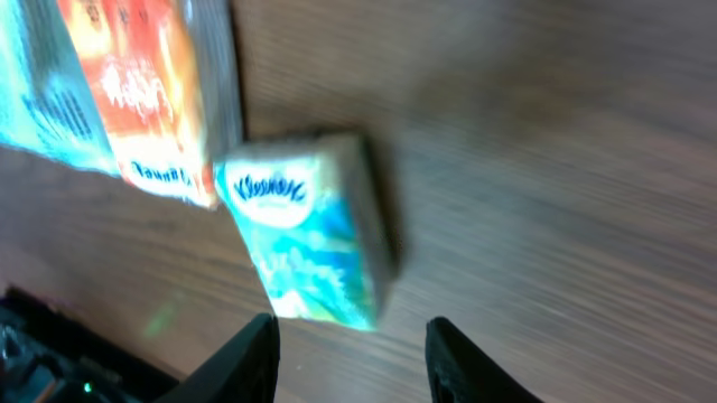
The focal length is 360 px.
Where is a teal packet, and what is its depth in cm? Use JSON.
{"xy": [295, 186], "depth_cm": 11.3}
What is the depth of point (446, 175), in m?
0.125
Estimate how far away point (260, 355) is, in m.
0.077
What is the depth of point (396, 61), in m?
0.112
